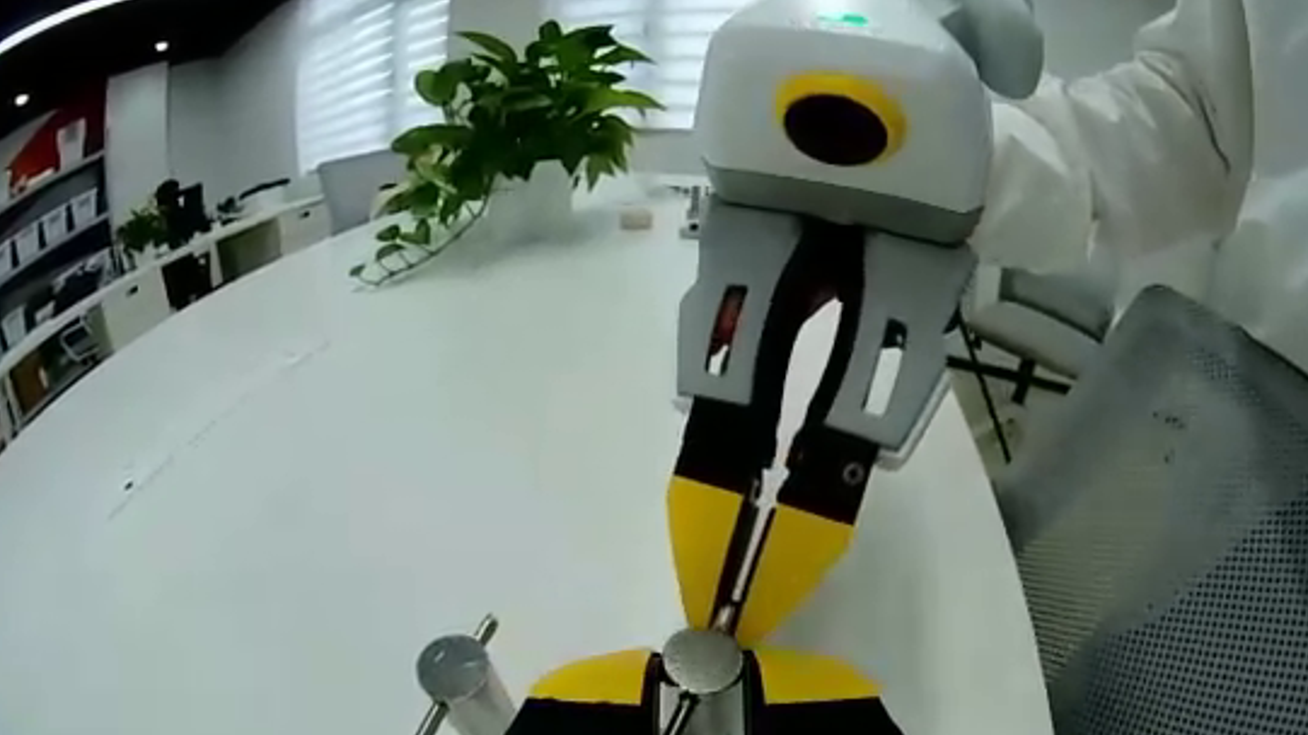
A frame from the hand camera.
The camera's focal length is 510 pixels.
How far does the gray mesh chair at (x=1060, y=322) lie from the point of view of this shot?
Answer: 65.2 in
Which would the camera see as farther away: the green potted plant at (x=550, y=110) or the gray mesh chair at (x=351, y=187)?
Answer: The gray mesh chair
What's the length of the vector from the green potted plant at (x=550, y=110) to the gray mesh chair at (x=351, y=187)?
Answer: 41.3 in
